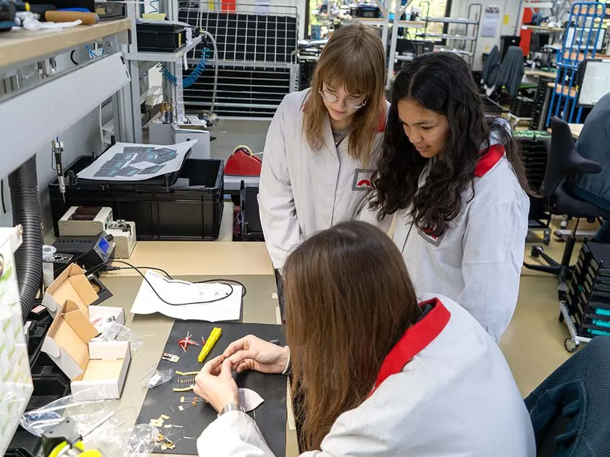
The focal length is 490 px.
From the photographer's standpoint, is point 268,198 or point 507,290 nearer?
point 507,290

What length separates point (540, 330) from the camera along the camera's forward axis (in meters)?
2.45

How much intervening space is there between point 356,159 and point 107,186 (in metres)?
0.88

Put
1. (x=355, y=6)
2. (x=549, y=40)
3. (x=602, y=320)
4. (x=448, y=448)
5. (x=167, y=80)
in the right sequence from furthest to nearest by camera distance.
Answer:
1. (x=549, y=40)
2. (x=355, y=6)
3. (x=167, y=80)
4. (x=602, y=320)
5. (x=448, y=448)

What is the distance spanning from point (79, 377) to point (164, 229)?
816mm

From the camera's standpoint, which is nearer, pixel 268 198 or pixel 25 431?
pixel 25 431

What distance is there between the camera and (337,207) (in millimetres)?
1440

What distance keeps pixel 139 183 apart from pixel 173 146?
39cm

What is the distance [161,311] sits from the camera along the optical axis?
4.27 feet

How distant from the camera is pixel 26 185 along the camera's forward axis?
112cm

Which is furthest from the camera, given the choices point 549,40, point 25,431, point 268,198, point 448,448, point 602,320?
point 549,40

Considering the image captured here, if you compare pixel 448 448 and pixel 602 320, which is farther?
pixel 602 320

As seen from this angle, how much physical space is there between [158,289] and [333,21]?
5.38 m

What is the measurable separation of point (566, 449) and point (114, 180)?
1485 mm

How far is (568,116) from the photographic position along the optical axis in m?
5.34

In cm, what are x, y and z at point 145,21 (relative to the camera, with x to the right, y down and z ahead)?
(-69, -89, 212)

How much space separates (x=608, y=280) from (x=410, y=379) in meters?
1.92

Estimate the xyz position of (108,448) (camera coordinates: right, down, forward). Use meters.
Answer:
(-0.36, 0.41, 0.91)

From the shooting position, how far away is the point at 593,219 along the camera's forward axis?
330cm

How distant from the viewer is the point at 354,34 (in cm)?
116

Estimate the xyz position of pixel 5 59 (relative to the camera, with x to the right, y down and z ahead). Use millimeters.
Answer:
(-324, -183, 529)

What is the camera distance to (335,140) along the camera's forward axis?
138 centimetres

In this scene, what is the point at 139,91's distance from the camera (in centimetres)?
222
